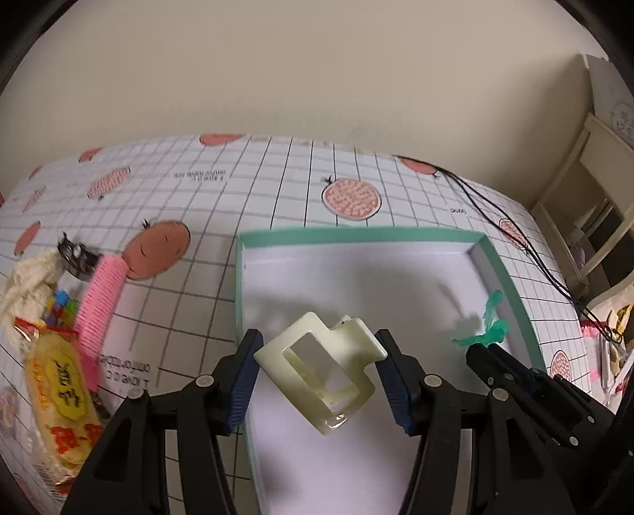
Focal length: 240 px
Input: checking depth order, the checked tablecloth at 254,178 or the teal-rimmed tray at 357,237 nearer the camera?
Output: the teal-rimmed tray
Input: checking depth order, the point at 214,204 or the point at 503,184 nearer the camera?
Output: the point at 214,204
Input: checking depth order, the point at 329,275 or the point at 356,142 nearer the camera?
Output: the point at 329,275
Input: checking depth order, the point at 147,140 or the point at 257,451 nearer the camera?
Output: the point at 257,451
Input: need distance the point at 147,140 to the checked tablecloth at 254,178
I need it in centimeters.
Output: about 24.3 cm
